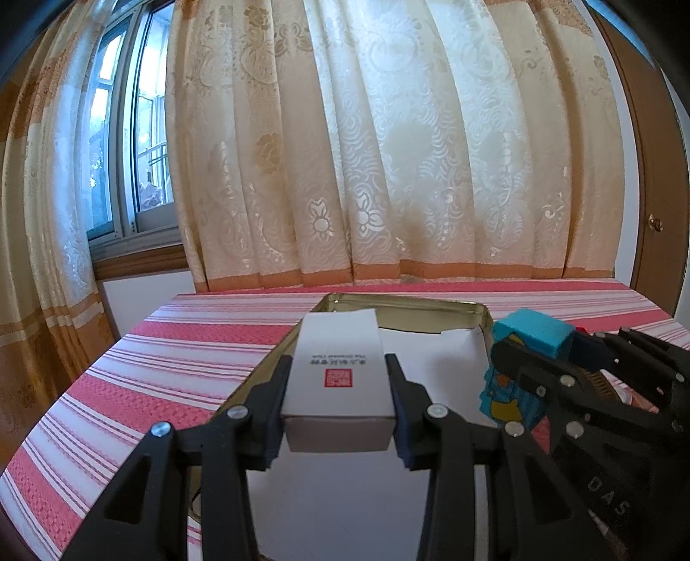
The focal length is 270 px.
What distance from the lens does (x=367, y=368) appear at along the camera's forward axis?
0.342ft

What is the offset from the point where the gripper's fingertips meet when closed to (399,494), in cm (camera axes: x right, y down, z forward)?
(4.0, 9.4, 0.2)

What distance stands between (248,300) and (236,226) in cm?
13.9

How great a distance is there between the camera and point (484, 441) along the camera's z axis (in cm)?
6.5

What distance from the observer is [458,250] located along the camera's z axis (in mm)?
455

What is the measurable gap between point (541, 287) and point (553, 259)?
9.9 cm

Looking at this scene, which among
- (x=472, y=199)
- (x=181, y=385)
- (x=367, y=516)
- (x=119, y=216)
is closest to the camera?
(x=367, y=516)

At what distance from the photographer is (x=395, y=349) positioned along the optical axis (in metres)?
0.288

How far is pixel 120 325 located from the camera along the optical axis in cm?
64.1

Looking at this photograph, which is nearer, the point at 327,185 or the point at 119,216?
the point at 327,185

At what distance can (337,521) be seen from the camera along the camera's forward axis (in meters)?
0.117

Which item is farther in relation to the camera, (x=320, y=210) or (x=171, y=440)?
(x=320, y=210)

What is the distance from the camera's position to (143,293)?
23.33 inches

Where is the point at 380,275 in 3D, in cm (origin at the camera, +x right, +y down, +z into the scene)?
(7.9, -3.7, 48.7)

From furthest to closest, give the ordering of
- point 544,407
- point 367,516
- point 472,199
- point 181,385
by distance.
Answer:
point 472,199 → point 181,385 → point 367,516 → point 544,407

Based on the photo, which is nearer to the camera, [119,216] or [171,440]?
[171,440]

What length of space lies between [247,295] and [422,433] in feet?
1.500

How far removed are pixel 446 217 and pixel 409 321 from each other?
9.11 inches

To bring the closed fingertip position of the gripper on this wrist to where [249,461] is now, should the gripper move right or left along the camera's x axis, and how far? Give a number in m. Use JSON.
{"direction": "left", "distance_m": 0.026}

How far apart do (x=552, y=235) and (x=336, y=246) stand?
480 millimetres

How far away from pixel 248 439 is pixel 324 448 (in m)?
0.033

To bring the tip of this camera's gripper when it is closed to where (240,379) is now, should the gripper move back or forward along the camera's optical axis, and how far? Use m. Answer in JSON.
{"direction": "forward", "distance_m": 0.130}

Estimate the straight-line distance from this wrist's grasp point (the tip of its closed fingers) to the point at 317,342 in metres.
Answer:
0.019

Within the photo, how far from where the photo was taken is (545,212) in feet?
1.356

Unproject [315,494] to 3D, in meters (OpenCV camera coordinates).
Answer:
(-0.015, 0.130, 0.136)

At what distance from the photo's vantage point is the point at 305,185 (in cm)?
41.7

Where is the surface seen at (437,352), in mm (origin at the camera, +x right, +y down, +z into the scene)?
(111, 63, 275)
